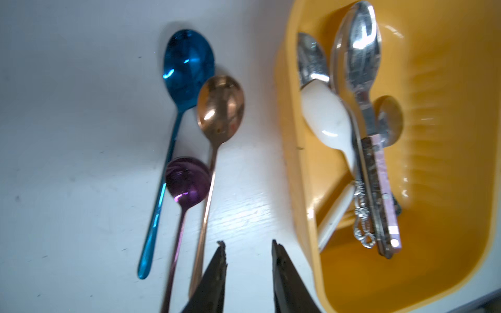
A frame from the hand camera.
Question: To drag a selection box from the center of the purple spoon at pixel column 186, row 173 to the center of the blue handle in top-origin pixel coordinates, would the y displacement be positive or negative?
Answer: Positive.

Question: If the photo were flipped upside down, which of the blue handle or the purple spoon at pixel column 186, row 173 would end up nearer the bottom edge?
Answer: The purple spoon.

